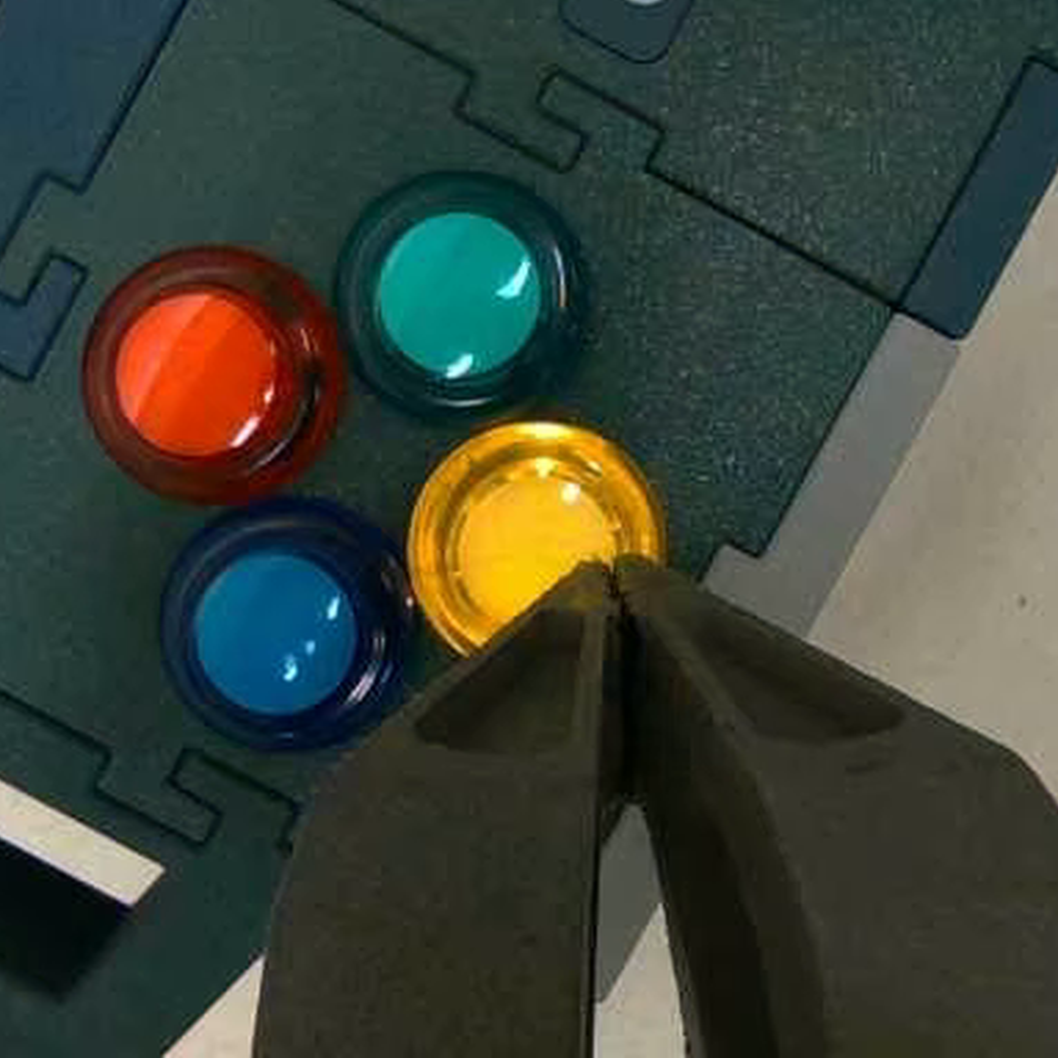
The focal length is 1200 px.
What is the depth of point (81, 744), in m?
0.157
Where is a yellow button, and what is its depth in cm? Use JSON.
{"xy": [540, 504], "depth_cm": 14.9}
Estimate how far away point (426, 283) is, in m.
0.147
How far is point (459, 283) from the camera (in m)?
0.147
